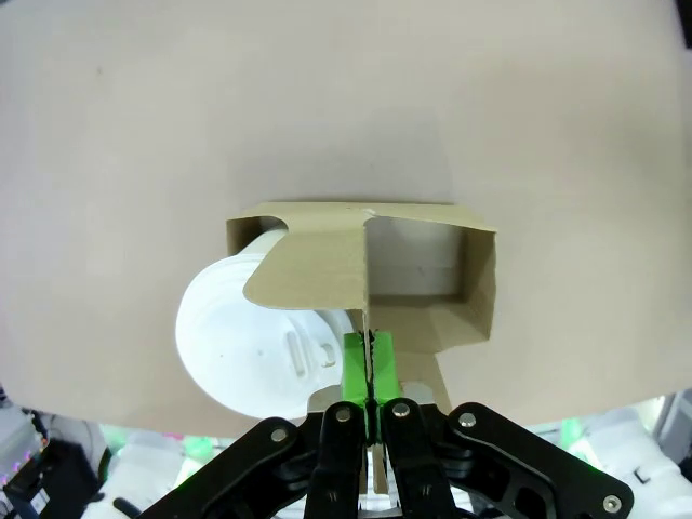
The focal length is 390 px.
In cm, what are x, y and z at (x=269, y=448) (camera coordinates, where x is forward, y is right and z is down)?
(9.6, -2.0, 4.9)

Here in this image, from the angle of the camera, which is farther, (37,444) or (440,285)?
(37,444)

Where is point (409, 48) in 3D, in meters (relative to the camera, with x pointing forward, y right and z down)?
(0.316, 0.058, -0.197)

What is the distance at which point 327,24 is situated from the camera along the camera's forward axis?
0.314 m

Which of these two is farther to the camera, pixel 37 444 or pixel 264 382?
pixel 37 444

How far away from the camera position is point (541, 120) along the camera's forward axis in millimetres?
325

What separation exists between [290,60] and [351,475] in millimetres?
342

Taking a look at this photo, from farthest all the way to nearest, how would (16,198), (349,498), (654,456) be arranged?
(654,456)
(16,198)
(349,498)

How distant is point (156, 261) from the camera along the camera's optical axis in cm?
37.4

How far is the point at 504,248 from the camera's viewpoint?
1.166 feet

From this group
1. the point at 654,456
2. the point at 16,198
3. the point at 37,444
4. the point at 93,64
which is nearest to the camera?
the point at 93,64

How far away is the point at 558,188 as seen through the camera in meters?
0.339

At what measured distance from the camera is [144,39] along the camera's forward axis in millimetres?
319

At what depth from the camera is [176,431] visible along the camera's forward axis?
1.401 feet

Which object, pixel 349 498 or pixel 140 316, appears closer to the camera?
pixel 349 498

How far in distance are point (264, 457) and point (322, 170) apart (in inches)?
11.32

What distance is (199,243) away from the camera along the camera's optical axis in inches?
14.45

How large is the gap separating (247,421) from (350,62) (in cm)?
39.0

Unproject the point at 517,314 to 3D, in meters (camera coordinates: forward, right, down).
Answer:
(0.370, 0.174, 0.049)

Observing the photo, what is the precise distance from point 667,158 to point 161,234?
555 millimetres

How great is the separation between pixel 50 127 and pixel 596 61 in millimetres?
601

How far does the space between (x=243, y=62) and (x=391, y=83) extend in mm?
139

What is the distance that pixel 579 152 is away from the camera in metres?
0.329
